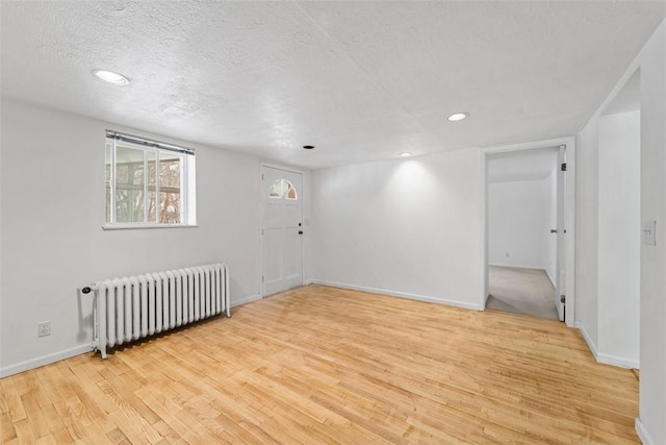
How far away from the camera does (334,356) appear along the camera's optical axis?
2422 millimetres

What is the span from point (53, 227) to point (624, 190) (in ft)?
15.8

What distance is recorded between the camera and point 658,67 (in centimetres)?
137

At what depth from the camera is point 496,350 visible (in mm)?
2518

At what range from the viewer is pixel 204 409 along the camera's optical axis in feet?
5.77

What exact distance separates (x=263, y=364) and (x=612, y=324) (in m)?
2.94

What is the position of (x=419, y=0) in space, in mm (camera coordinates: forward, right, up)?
(1179, 376, 959)

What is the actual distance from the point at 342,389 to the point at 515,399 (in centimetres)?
116

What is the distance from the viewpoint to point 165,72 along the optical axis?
1742mm

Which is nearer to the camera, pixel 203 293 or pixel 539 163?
pixel 203 293

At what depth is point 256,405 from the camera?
1786 millimetres

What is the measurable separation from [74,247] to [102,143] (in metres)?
1.02

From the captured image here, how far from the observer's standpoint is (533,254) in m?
6.66

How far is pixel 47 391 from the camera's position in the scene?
1950mm

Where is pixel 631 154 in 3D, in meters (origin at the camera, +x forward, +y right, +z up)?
(2.19, 2.40, 0.54)

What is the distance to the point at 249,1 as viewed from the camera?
46.2 inches

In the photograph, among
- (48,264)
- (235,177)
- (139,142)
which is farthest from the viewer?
(235,177)

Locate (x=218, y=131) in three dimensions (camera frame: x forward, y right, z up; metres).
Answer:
(2.96, -1.25, 0.99)

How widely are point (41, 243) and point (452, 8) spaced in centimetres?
340

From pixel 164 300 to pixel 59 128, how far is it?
5.98 feet

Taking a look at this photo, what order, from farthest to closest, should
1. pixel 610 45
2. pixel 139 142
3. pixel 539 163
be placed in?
pixel 539 163, pixel 139 142, pixel 610 45

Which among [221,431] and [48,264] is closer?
[221,431]

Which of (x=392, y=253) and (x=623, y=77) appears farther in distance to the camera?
(x=392, y=253)
